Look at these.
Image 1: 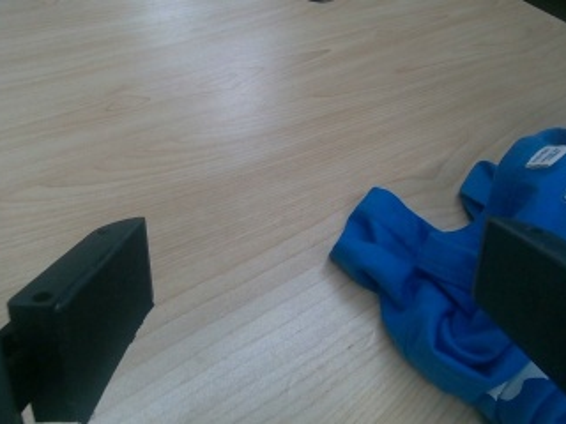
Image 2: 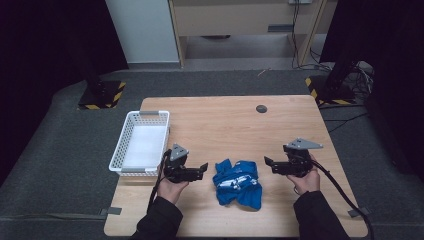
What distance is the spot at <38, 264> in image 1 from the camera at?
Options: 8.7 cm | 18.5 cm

18.5 cm

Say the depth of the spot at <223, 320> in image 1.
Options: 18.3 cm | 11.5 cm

18.3 cm

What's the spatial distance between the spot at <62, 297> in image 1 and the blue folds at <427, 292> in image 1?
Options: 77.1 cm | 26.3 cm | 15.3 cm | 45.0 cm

15.3 cm

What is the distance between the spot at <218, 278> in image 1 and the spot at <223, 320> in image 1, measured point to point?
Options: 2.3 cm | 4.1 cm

2.3 cm

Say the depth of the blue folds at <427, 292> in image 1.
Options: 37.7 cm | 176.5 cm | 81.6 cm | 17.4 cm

17.4 cm

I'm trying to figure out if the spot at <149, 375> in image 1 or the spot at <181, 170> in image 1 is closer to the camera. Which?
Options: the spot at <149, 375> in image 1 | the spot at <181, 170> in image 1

the spot at <149, 375> in image 1

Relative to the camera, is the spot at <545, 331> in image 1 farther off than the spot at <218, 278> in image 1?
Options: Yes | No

No

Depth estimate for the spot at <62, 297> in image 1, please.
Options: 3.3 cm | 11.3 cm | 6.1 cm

6.1 cm

